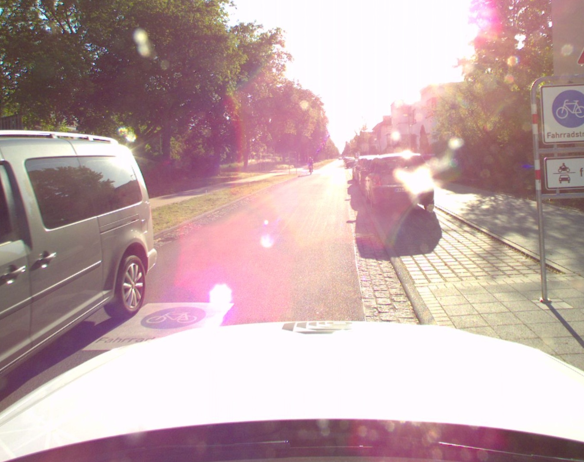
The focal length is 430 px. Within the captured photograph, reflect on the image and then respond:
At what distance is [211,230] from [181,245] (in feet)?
6.55

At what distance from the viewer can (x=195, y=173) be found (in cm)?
3356

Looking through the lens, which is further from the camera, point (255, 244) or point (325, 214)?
point (325, 214)

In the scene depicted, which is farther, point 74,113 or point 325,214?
point 74,113

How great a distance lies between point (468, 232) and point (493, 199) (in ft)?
16.7

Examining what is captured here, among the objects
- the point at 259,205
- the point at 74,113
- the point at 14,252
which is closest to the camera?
the point at 14,252

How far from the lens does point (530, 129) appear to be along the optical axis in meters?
4.21

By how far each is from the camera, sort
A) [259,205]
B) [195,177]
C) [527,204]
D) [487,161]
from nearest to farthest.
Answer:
[527,204], [259,205], [487,161], [195,177]

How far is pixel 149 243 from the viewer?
528 cm

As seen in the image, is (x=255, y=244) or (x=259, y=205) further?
(x=259, y=205)

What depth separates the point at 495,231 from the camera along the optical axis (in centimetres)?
802

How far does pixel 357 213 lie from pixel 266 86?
74.9 ft

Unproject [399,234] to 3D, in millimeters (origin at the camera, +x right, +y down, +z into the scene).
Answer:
(2179, 57, 8700)

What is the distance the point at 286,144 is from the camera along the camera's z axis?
73471mm

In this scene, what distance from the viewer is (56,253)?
341cm

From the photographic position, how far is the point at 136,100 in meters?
20.7

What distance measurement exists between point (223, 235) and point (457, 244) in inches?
189

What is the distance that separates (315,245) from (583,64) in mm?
5207

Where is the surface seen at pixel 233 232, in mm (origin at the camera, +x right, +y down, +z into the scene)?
(-1282, 14, 9845)

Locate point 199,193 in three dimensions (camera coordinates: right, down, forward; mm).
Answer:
(-4141, -1720, 19741)

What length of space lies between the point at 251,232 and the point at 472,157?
13.4 m

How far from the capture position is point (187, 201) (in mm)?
16599

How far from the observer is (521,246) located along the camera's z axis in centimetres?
674
